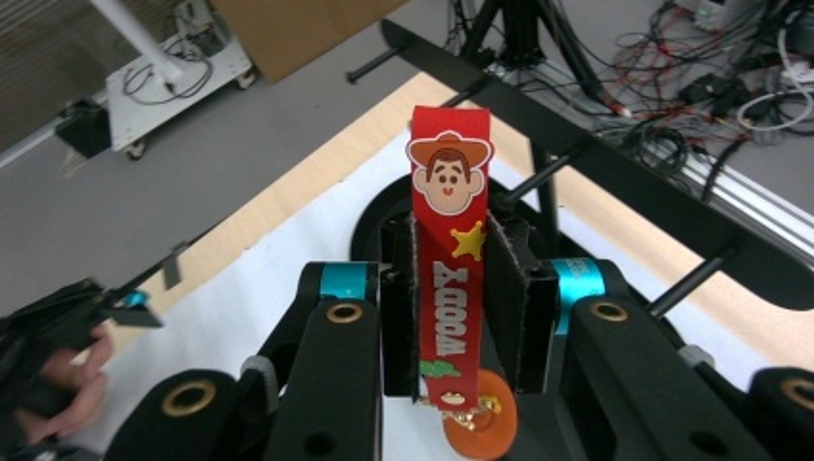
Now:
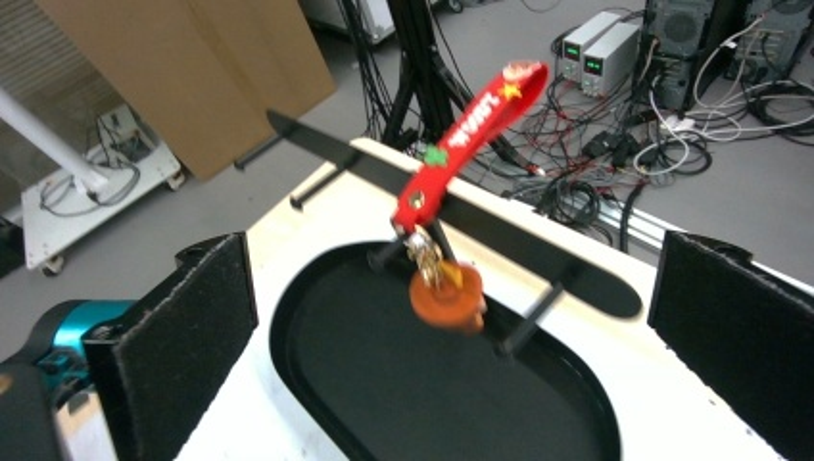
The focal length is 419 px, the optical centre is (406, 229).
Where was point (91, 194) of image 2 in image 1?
[168, 85]
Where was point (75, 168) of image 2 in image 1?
[154, 56]
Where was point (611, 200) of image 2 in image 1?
[701, 154]
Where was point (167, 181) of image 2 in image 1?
[238, 79]
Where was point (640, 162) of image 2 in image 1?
[746, 114]
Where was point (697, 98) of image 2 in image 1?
out of view
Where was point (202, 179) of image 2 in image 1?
[271, 80]
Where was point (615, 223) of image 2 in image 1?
[700, 180]
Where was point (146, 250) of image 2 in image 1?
[217, 146]
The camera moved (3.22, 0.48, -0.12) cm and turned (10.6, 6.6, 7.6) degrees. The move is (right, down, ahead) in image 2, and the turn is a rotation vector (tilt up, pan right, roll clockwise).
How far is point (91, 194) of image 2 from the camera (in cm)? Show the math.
In image 1: (168, 85)
Lens distortion: small
Corrected for the turn = (168, 85) rotated by (-10.6, -6.6, -7.6) degrees = (98, 196)
Shift in x = 98 - 91 = 7 px, too small to triangulate
Estimated depth ≈ 174.6 cm
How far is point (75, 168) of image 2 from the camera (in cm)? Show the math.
In image 1: (154, 56)
Lens distortion: small
Corrected for the turn = (154, 56) rotated by (-10.6, -6.6, -7.6) degrees = (82, 169)
Shift in x = 82 - 75 = 7 px, too small to triangulate
Estimated depth ≈ 172.7 cm
